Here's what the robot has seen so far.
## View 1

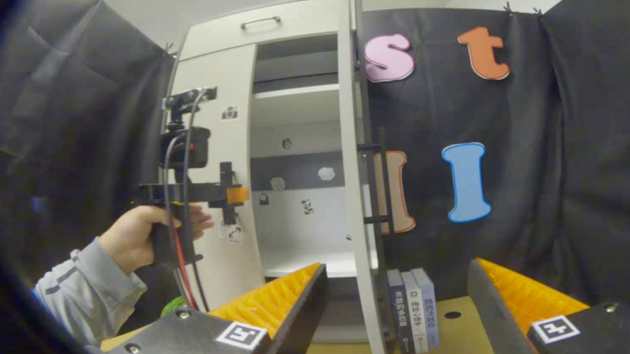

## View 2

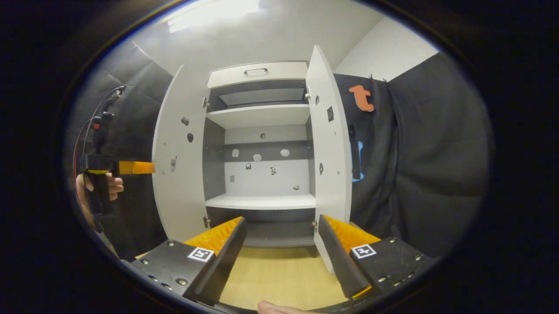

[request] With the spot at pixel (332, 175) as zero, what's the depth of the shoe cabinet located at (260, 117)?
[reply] 32.1 cm.
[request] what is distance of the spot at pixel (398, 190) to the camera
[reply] 77.5 cm.
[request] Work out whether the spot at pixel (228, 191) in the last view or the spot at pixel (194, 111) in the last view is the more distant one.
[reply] The spot at pixel (228, 191) in the last view.
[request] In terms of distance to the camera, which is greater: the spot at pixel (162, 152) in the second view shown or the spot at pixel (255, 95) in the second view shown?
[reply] The spot at pixel (255, 95) in the second view shown.
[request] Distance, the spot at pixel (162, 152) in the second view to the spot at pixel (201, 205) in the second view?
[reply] 30.9 cm.
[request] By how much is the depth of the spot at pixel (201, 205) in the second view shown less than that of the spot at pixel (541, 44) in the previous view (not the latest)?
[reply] 19.2 cm.
